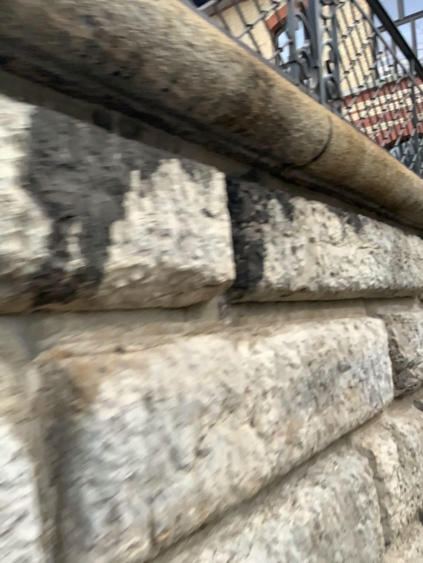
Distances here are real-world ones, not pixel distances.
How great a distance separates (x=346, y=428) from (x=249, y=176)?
86cm

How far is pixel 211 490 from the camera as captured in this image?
36.4 inches

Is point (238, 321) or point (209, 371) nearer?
point (209, 371)

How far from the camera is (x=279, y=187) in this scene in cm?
149

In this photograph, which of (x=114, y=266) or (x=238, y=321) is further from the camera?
(x=238, y=321)

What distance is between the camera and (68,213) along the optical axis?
29.4 inches

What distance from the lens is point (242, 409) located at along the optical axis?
3.44ft

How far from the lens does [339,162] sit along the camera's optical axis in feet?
5.12

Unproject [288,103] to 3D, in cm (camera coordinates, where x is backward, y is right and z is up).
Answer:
(-119, 20, 43)

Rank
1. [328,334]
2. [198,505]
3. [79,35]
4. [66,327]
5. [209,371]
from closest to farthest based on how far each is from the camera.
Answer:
[79,35] < [66,327] < [198,505] < [209,371] < [328,334]

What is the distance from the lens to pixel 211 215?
1068mm

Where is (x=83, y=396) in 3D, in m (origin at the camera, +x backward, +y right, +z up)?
(-0.75, -0.20, -0.19)

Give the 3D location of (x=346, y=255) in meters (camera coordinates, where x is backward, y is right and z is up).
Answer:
(-1.67, 0.48, 0.07)

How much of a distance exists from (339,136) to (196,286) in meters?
0.79

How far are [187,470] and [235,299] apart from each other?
0.47 meters

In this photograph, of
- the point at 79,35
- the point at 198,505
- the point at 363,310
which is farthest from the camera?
the point at 363,310

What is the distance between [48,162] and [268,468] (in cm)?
81

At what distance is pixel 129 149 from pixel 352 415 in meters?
1.16

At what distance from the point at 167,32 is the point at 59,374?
0.61m

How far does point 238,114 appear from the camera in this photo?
108 centimetres

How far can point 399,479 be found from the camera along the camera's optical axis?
5.76 ft

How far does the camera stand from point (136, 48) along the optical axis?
801 mm

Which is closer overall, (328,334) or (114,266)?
(114,266)
